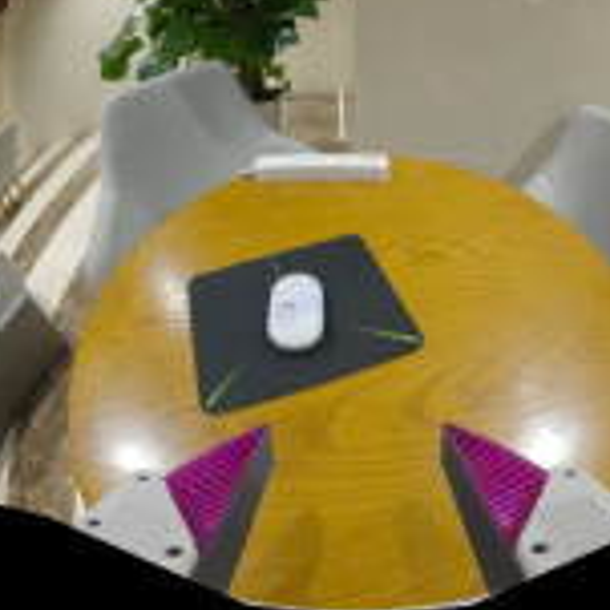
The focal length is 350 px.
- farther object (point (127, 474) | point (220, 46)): Point (220, 46)
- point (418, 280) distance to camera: 42.9 cm
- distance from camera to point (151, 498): 9.0 cm
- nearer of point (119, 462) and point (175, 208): Point (119, 462)
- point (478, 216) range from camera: 50.5 cm
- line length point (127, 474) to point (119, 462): 1.7 cm
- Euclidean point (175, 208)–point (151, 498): 113.0 cm
